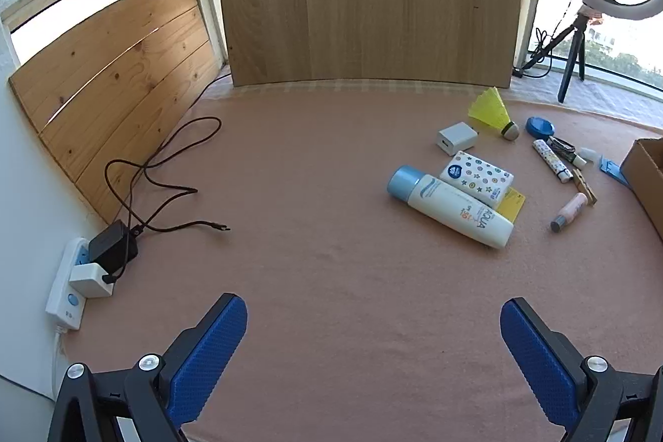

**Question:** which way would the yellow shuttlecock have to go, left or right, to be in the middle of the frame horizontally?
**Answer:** left

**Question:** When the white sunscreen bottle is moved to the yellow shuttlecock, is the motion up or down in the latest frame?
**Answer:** up

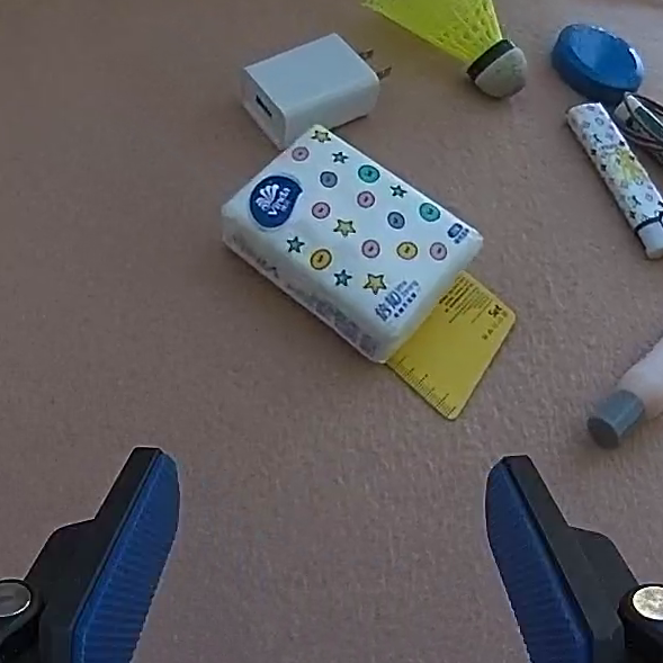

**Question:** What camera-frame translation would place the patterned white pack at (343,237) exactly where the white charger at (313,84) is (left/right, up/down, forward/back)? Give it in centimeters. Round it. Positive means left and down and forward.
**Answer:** (1, -6, 4)

